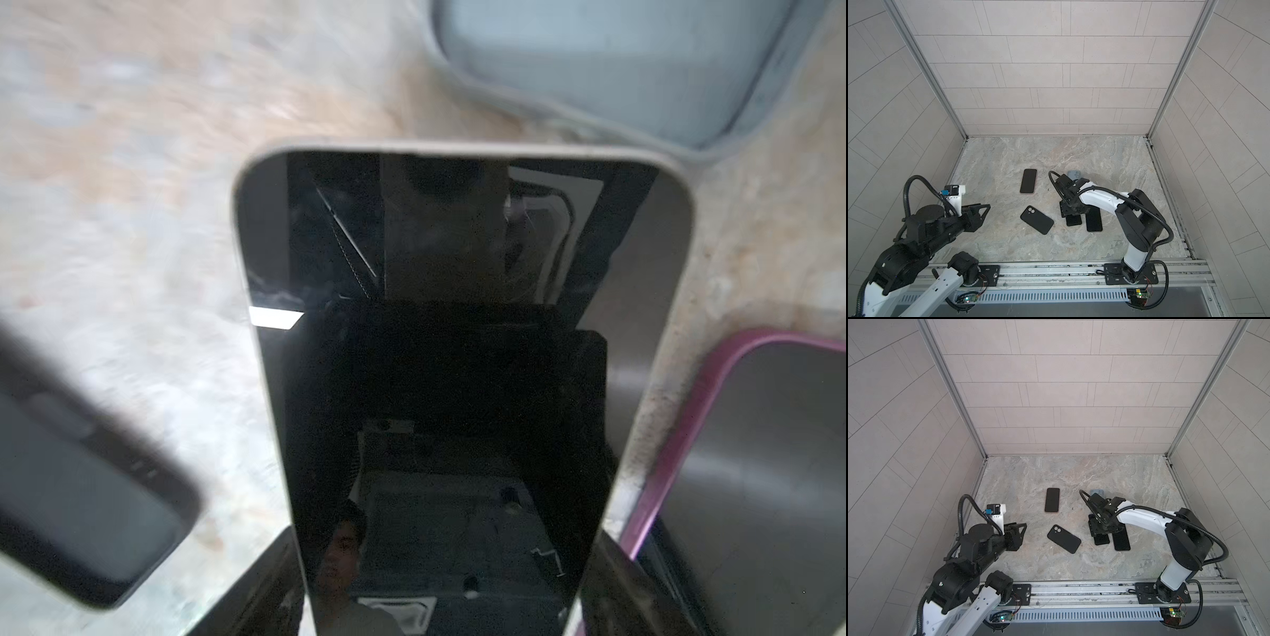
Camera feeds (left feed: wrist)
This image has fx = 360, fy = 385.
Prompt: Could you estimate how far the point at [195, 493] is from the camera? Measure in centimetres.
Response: It's 12.7 centimetres away.

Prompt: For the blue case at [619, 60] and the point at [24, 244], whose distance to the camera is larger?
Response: The point at [24, 244] is more distant.

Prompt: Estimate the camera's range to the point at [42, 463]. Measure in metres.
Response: Maybe 0.128 metres.

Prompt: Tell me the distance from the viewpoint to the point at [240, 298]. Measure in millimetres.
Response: The camera is 105 millimetres from the point at [240, 298].

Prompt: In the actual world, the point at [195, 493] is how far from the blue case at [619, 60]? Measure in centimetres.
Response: Just about 17.3 centimetres.

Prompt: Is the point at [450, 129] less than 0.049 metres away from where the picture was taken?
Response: No

